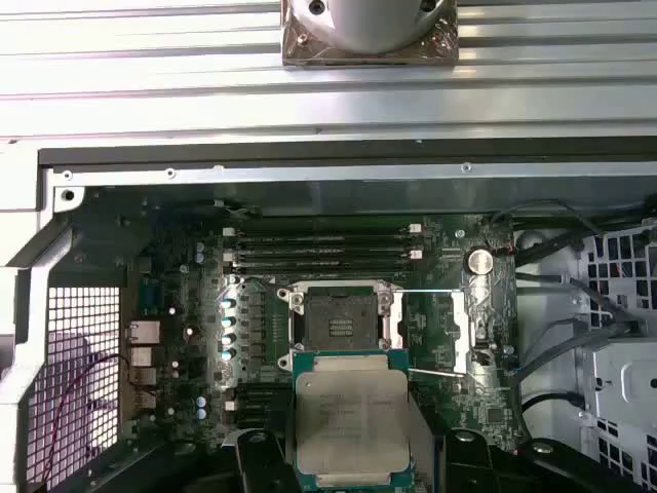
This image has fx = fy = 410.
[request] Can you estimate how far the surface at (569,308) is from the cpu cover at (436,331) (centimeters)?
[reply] 12 centimeters
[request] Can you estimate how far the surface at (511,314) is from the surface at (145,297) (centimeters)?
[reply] 30 centimeters
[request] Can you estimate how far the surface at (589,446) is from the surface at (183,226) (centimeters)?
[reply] 38 centimeters
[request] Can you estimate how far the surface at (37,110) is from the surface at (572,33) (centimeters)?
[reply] 49 centimeters
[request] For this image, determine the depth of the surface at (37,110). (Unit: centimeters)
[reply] 37 centimeters
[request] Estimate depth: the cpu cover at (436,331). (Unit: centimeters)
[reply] 33 centimeters
